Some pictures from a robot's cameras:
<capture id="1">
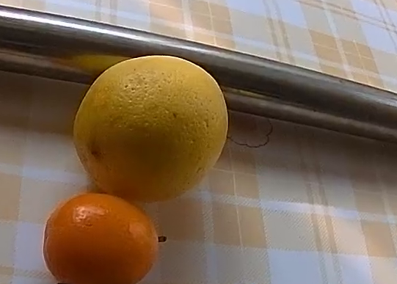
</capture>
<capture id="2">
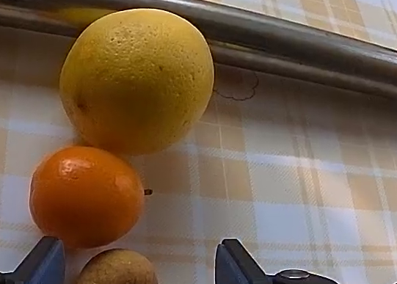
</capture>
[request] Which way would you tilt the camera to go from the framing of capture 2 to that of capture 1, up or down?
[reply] Up
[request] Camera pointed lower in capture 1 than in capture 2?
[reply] No
